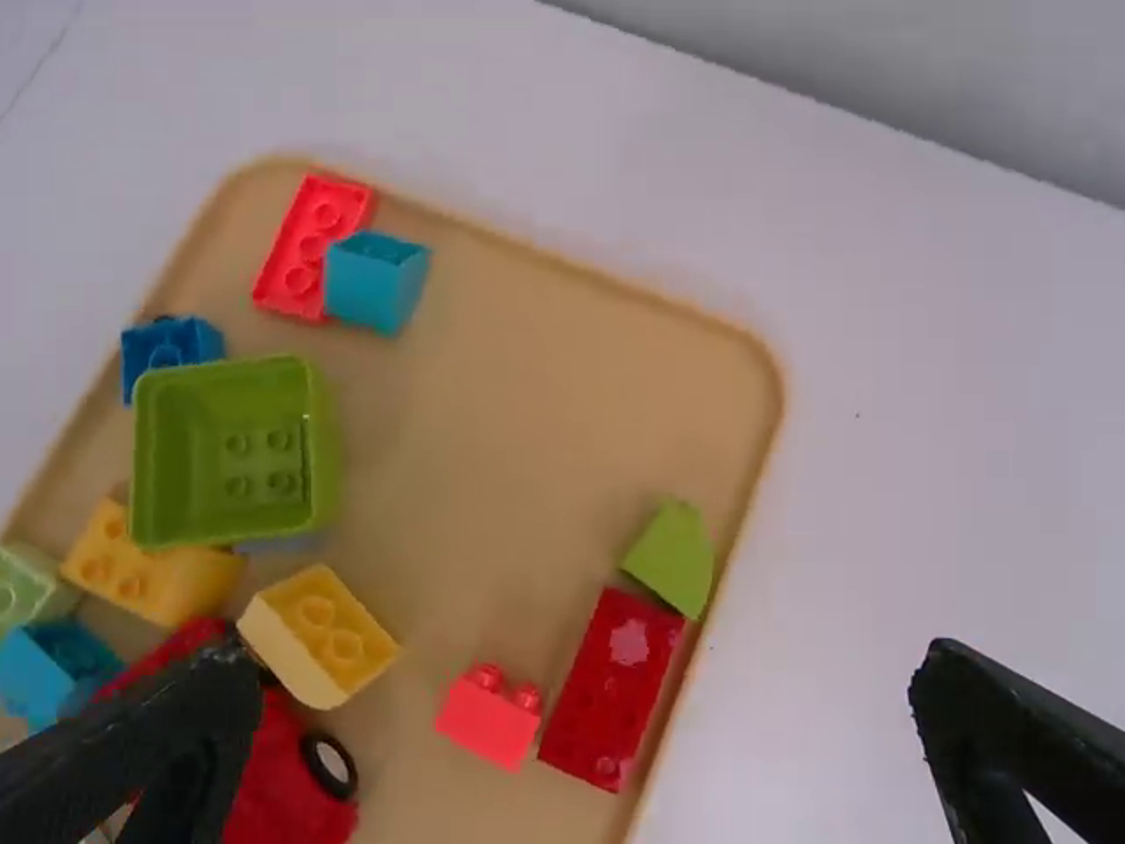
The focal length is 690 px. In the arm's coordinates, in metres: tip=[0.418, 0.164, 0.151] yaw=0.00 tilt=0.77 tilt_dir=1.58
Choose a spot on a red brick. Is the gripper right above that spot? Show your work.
Red brick: pixel (612, 691)
Where the gripper would land: (585, 661)
Offset right in the picture ≈ 0.010 m
Offset up in the picture ≈ -0.010 m
Picture right, in the arm's axes = (cos(yaw), sin(yaw)) = (cos(0.00), sin(0.00)) = (1.000, 0.000)
Picture up, in the arm's axes = (-sin(yaw), cos(yaw)) = (0.000, 1.000)
Move = offset right × picture right + offset up × picture up = 0.010 × (1.000, 0.000) + (-0.010) × (0.000, 1.000) = (0.010, -0.010) m
Target = tip + move = (0.418, 0.164) + (0.010, -0.010) = (0.428, 0.154) m
Length of the move = √(0.010² + (-0.010)²) = 0.014 m
Lined up (within 0.02 m)? 0.014 < 0.02, so yes
